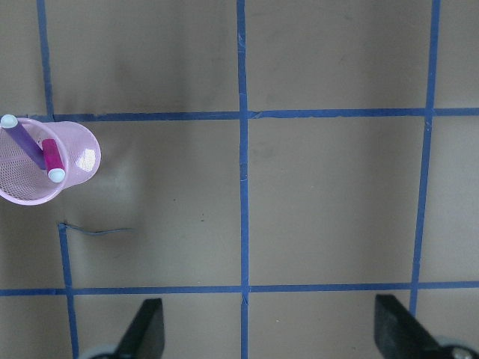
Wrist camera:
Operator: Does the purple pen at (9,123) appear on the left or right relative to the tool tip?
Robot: left
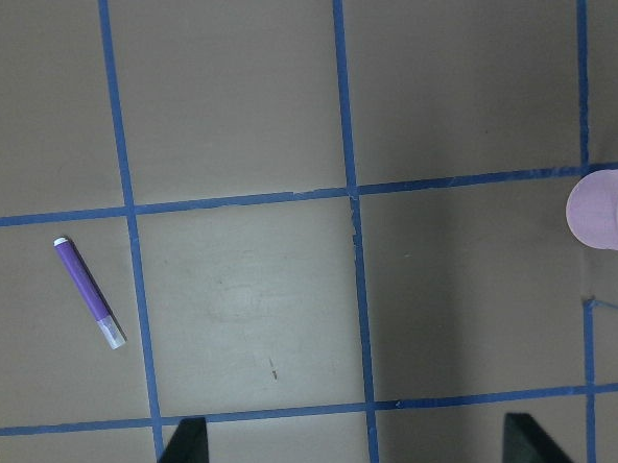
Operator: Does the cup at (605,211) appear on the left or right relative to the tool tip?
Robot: right
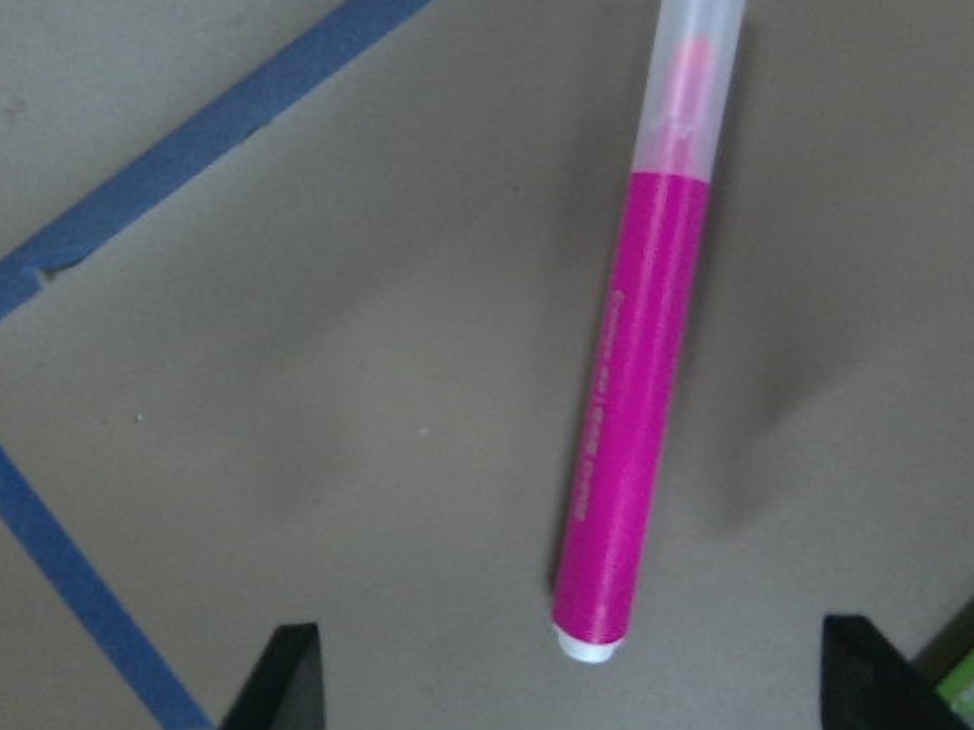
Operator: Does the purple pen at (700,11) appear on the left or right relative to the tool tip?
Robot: right
